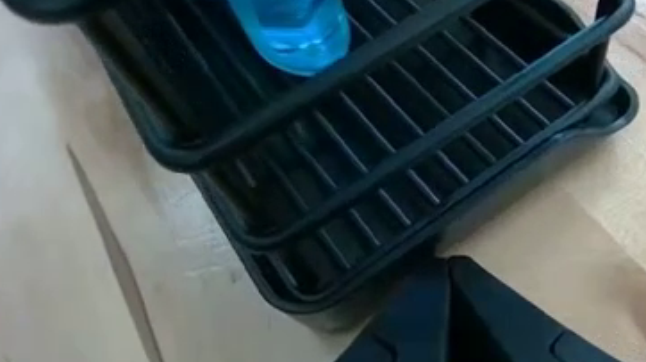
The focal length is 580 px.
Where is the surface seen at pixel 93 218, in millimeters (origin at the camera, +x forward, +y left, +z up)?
(190, 70, -12)

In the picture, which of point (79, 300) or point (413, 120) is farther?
point (79, 300)

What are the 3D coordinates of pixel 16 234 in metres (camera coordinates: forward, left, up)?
(0.195, 0.095, -0.017)

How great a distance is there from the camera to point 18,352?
177mm

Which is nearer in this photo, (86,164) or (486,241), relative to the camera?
(486,241)

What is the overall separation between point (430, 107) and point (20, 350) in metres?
0.136

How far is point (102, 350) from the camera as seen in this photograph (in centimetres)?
17.0

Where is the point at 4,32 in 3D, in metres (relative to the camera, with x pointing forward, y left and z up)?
(0.231, 0.116, 0.055)

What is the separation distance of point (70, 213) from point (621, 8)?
16.9 cm

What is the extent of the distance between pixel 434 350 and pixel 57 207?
16.0 centimetres

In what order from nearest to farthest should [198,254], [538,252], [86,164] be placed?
[538,252]
[198,254]
[86,164]

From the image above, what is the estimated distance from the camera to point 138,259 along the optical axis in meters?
0.180

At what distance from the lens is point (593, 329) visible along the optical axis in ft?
0.436

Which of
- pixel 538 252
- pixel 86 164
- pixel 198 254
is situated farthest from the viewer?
pixel 86 164

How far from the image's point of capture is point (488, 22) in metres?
0.167

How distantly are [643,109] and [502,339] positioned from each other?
118 mm

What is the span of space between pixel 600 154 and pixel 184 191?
0.406 ft

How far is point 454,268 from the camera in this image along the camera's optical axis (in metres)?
0.098

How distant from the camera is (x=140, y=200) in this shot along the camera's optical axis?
18.9 centimetres

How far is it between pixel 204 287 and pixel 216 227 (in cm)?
1.8

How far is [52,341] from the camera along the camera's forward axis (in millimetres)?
176

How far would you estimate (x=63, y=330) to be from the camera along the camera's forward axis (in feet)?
0.578

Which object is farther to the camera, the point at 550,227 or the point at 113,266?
the point at 113,266
